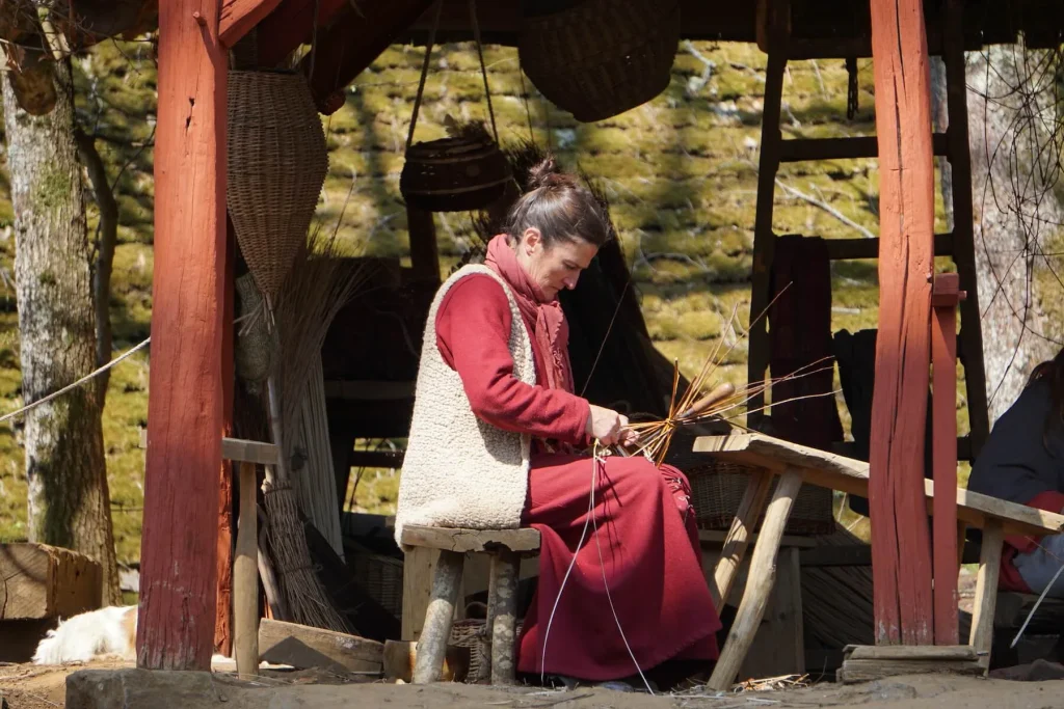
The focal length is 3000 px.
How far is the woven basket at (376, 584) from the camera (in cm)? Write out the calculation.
Edge pixels: (397, 558), (397, 618)
Actual span ≈ 25.7 cm
Span in the image = 618 − 558 = 60 px
Depth = focal length × actual span ÷ span in the image = 3000 × 25.7 ÷ 60 = 1285.0 cm
